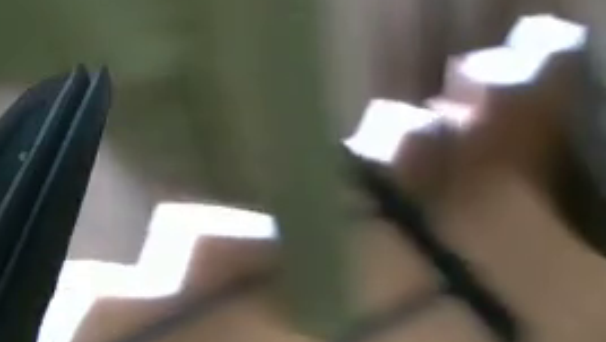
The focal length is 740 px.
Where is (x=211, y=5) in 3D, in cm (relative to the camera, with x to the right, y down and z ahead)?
(-5.2, -9.2, 40.6)

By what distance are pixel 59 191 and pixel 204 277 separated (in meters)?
0.919

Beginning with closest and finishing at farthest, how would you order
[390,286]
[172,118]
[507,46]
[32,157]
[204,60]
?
[32,157] → [204,60] → [172,118] → [390,286] → [507,46]

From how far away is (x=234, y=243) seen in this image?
107.7 cm

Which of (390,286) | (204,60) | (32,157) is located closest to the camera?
(32,157)

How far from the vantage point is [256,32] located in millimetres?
402

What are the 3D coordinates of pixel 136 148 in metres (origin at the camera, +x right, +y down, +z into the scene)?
(-0.140, -0.020, 0.619)

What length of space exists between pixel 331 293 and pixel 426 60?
0.606 m

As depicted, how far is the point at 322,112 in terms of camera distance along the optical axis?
47.2 centimetres

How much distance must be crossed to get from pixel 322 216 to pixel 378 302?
49.8 cm

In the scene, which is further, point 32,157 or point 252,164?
point 252,164

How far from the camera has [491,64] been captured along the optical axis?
1230 mm

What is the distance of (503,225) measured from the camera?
1.073m

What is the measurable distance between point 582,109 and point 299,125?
0.560 m

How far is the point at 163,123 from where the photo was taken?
1.874 ft

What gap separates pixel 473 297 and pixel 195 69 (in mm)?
609

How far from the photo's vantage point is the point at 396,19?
1.026 metres

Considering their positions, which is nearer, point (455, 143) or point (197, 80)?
point (197, 80)

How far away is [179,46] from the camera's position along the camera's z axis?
49.8 cm

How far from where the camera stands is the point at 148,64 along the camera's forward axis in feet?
1.709

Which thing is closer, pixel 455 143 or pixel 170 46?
pixel 170 46

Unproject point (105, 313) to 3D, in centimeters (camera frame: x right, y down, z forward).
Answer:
(-26.6, 18.7, 100.9)

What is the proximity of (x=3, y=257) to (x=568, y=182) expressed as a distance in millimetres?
1015
